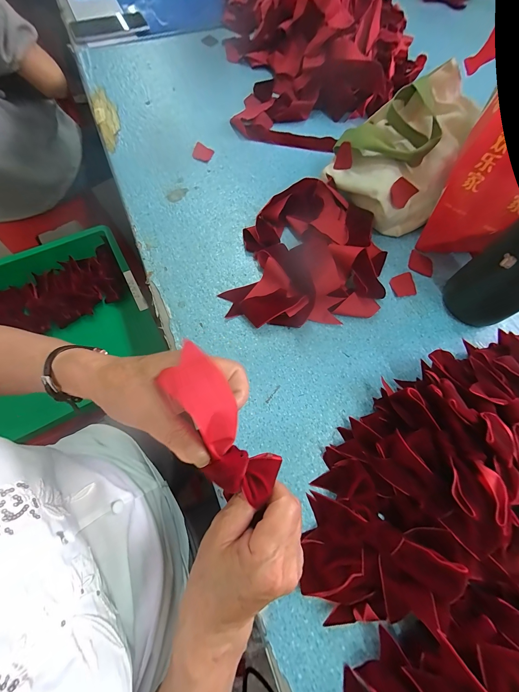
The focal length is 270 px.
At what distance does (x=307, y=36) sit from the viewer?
525 millimetres

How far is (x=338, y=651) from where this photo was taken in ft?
0.767

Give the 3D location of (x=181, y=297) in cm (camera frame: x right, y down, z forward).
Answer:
(-10.2, -6.4, 35.7)

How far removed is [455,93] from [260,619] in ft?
2.273

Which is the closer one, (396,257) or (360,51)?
(396,257)

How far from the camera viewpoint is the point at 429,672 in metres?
0.199

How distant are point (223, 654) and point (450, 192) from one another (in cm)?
50.2

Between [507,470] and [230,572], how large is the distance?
244mm

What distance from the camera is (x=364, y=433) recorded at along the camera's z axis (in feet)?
0.929

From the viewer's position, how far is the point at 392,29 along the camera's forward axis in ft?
1.812

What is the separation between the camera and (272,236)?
384mm

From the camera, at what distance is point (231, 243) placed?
39.5 centimetres

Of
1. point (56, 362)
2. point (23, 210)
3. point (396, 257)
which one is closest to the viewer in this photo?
point (56, 362)

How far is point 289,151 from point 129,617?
0.641m

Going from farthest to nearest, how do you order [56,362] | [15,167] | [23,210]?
1. [23,210]
2. [15,167]
3. [56,362]

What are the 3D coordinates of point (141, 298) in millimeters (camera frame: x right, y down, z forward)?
(-232, -94, 537)

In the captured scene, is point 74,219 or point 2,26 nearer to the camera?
point 2,26

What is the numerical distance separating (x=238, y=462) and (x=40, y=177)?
2.716ft

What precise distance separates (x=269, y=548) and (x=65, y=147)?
3.124 feet

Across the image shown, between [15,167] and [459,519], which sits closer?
[459,519]

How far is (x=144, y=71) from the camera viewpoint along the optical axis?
1.832ft

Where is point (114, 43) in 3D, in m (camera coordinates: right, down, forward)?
(-0.309, -0.644, 0.581)

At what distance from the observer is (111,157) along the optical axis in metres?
0.453
